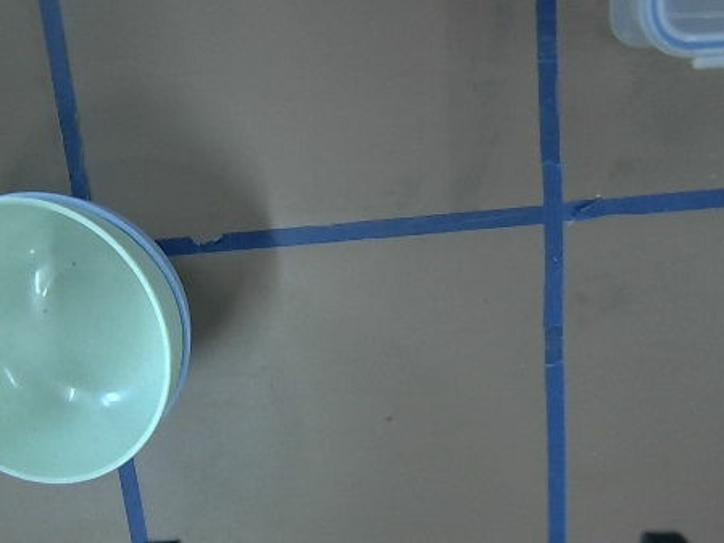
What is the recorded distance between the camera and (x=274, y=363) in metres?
0.414

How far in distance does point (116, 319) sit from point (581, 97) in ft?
0.882

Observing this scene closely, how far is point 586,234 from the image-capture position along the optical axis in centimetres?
39.5

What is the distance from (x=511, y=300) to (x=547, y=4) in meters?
0.152

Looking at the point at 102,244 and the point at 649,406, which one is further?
the point at 649,406

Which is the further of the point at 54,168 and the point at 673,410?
the point at 673,410

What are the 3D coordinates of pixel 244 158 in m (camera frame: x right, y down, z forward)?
(-0.061, -0.059, 0.388)

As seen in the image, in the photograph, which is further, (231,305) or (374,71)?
(231,305)

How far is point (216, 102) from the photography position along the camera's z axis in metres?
0.381

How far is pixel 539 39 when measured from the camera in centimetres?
37.2

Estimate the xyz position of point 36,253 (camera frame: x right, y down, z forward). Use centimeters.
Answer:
(-16.9, -0.9, 38.7)

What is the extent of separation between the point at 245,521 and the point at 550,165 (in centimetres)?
26.7

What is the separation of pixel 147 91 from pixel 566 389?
27.6 cm

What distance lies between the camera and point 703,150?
0.384 m

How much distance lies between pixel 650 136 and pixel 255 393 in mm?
252

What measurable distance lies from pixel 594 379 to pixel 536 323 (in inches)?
1.86

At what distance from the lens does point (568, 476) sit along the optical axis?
0.428 meters

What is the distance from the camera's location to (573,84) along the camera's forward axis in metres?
0.377

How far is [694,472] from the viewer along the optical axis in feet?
1.399

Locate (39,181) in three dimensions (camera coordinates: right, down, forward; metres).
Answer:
(-0.170, -0.048, 0.393)

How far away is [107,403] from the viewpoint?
398mm
